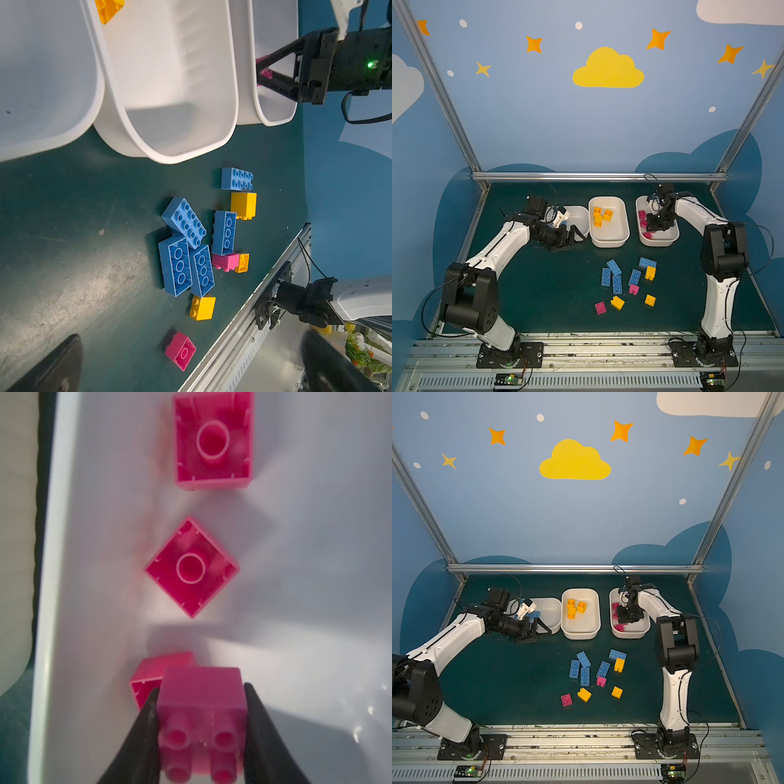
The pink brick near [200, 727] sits three inches from the camera.
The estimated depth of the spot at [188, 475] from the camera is four inches.
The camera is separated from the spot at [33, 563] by five inches.
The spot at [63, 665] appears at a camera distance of three inches.
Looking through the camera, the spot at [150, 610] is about five inches away.
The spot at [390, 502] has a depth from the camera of four inches.
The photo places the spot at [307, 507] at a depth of four inches.
